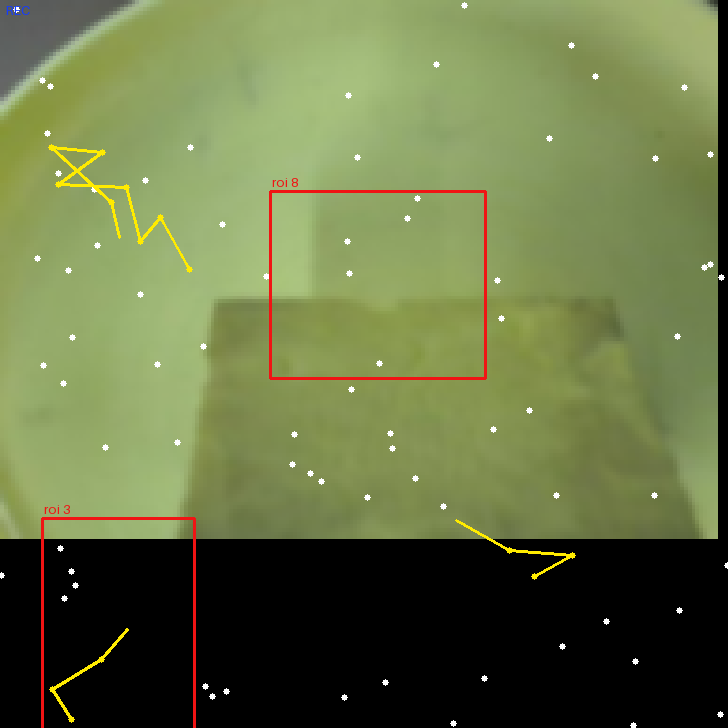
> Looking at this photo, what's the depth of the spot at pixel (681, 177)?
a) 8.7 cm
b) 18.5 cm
b) 18.5 cm
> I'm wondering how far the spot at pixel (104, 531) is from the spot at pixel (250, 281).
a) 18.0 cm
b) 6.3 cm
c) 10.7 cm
b) 6.3 cm
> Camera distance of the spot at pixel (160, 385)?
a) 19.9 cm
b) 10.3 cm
a) 19.9 cm
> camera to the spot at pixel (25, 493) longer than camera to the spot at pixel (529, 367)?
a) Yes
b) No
a) Yes
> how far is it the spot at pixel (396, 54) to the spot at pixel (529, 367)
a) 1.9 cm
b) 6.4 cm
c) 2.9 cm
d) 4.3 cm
b) 6.4 cm
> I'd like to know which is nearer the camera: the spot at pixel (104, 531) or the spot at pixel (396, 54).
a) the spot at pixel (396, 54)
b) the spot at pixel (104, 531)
a) the spot at pixel (396, 54)
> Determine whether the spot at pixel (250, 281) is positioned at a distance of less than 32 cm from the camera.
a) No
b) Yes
b) Yes
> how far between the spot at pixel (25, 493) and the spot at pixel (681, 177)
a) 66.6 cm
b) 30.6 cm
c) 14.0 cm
c) 14.0 cm
